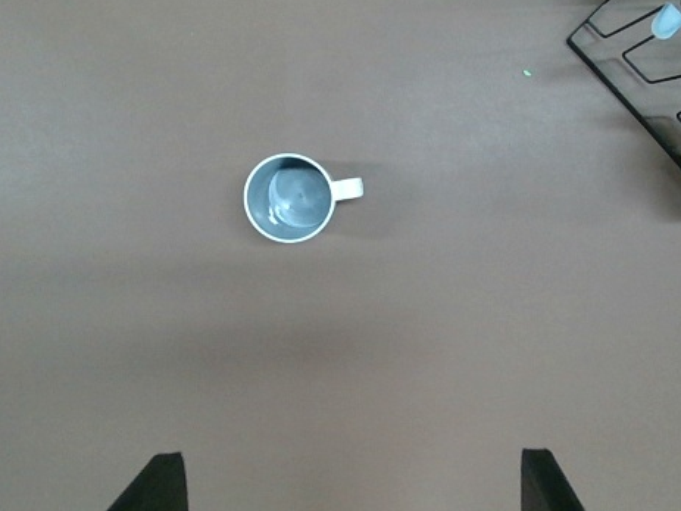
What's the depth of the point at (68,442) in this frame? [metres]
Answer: Approx. 0.698 metres
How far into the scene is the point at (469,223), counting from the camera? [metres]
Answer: Approx. 0.612 metres
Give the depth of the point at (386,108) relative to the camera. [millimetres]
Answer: Approx. 604 millimetres
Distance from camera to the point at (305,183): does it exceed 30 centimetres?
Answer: Yep
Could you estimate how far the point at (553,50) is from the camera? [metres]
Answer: Approx. 0.577 metres
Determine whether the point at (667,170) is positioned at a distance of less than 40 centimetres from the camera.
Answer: Nope
